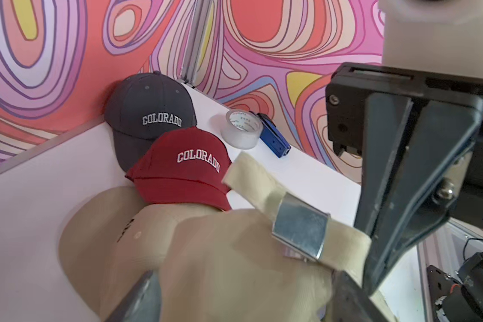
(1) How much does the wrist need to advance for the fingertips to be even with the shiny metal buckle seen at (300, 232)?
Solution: That'd be 0.7 inches.
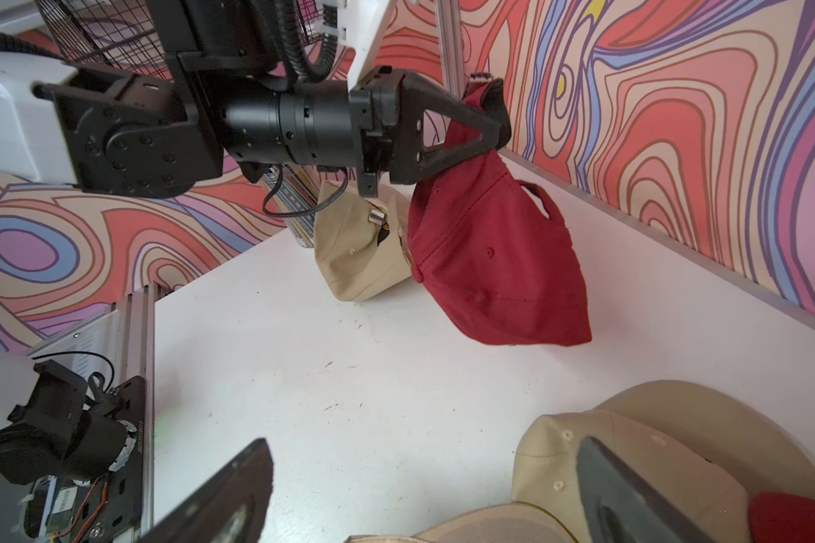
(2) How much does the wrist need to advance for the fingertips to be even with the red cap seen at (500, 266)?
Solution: That'd be 6.6 inches.
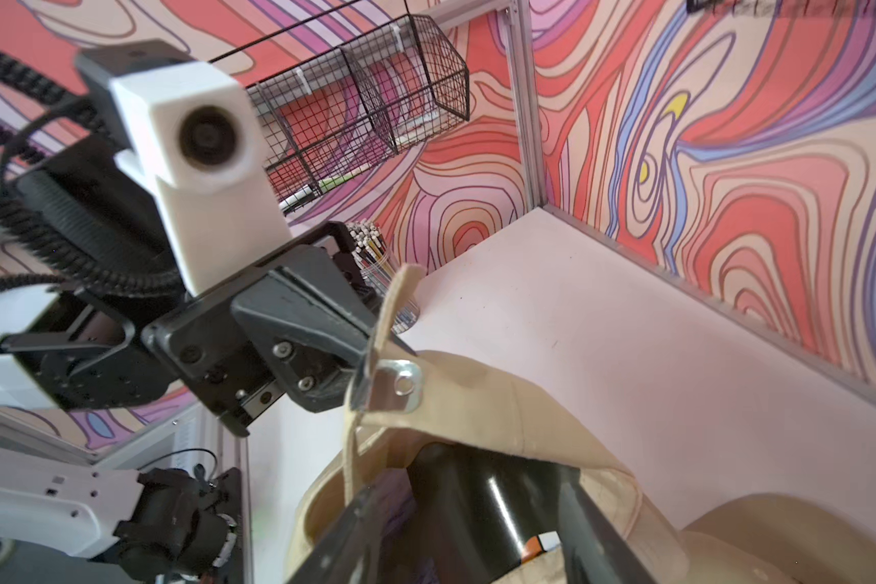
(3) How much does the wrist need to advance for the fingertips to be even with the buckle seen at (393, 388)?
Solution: That'd be 1.1 inches.
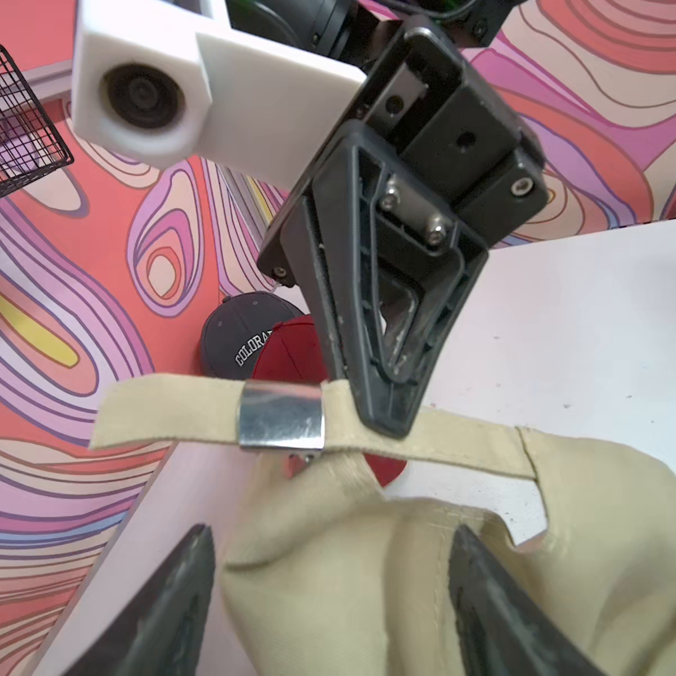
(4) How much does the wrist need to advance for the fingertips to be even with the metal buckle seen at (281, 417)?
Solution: That'd be 0.5 inches.
